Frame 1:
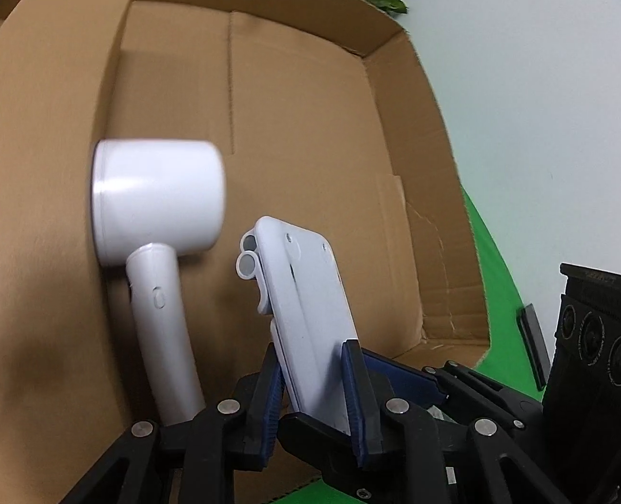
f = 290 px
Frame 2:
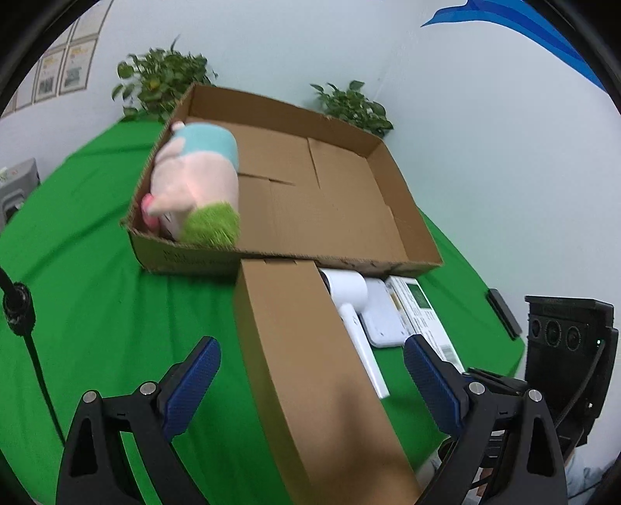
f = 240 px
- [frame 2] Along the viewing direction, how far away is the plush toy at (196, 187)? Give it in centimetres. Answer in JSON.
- {"result_cm": 21.4}
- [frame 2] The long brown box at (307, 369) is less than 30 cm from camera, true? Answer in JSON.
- {"result": true}
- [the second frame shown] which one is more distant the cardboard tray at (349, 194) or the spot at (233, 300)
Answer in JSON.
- {"result": "cardboard tray at (349, 194)"}
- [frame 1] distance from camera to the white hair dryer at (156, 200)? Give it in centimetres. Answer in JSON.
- {"result_cm": 10.3}
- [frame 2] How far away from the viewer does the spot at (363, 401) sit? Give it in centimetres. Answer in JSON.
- {"result_cm": 16.2}
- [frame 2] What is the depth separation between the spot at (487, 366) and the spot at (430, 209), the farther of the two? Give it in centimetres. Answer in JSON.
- {"result_cm": 50.3}
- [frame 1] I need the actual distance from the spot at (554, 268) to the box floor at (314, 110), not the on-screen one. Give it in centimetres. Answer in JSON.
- {"result_cm": 58.9}
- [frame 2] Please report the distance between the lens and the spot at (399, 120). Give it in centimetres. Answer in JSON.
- {"result_cm": 94.4}
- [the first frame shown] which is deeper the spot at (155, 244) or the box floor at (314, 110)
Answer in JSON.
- {"result": "box floor at (314, 110)"}
